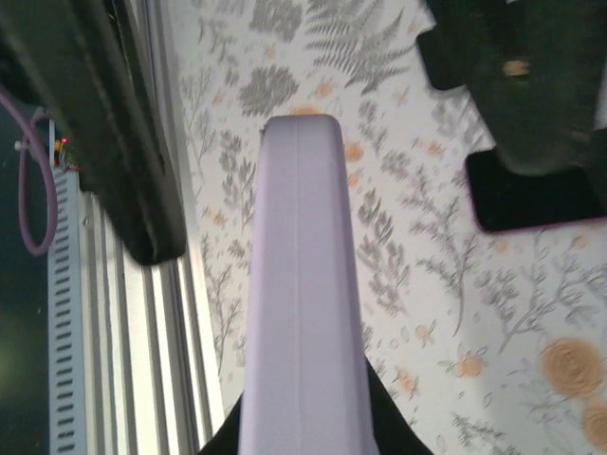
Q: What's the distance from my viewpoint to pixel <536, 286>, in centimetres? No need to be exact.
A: It's 29 cm away.
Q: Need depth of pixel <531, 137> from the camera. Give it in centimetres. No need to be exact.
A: The camera is 7 cm from pixel <531, 137>.
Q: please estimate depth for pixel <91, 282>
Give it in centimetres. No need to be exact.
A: About 40 cm from the camera.
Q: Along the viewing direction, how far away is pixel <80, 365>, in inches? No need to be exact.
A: That's 15 in.
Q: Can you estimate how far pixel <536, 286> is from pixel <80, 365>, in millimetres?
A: That's roughly 399 mm.
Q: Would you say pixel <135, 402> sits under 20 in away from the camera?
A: yes
